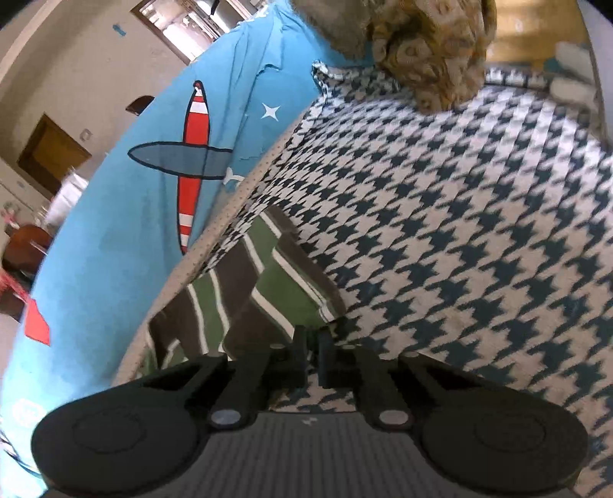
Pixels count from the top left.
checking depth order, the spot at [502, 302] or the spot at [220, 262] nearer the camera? The spot at [502, 302].
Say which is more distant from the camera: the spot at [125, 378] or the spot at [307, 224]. The spot at [125, 378].
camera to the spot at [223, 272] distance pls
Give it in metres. 0.257 metres.
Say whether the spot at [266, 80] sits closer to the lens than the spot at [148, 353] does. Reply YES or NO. NO.
